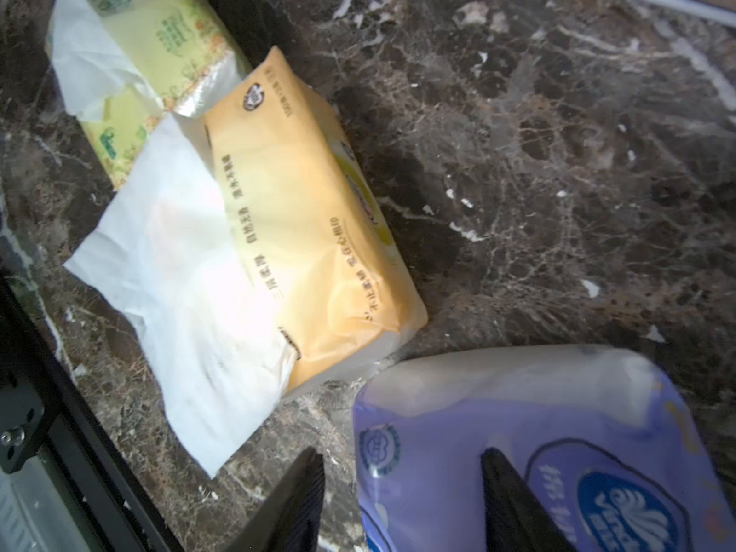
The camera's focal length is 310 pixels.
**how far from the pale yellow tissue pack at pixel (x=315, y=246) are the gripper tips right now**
70mm.

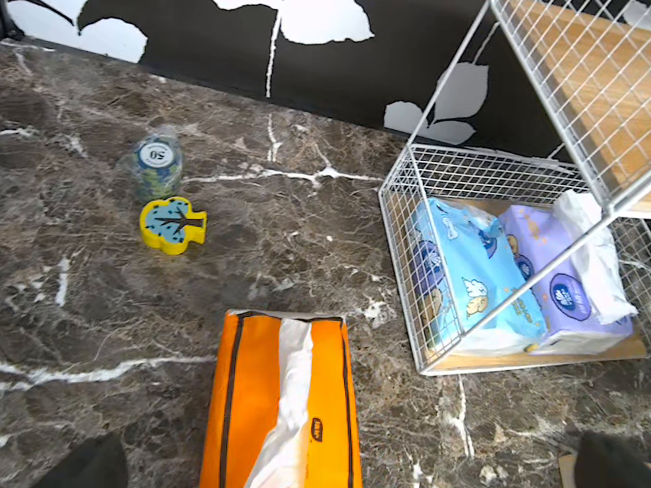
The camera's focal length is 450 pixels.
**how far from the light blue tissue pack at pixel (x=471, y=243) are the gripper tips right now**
352mm.

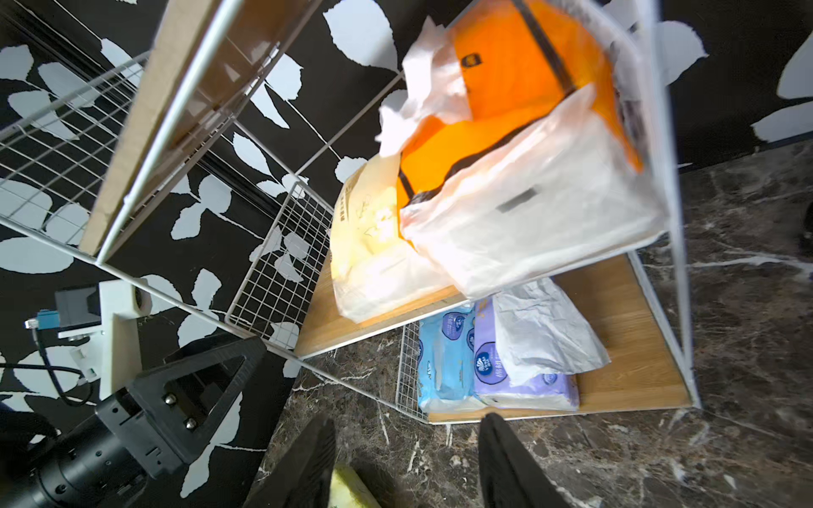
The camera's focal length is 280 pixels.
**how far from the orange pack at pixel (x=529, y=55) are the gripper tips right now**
143mm.

